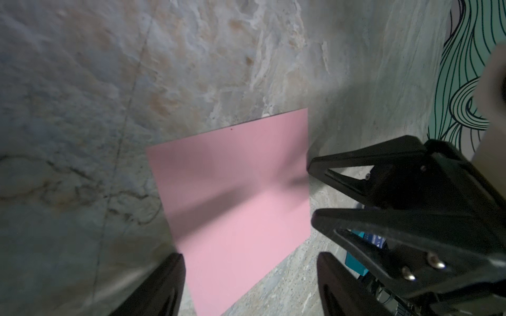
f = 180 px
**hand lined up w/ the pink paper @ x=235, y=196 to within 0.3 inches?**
No.

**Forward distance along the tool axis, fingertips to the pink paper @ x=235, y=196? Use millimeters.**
About 31 millimeters.

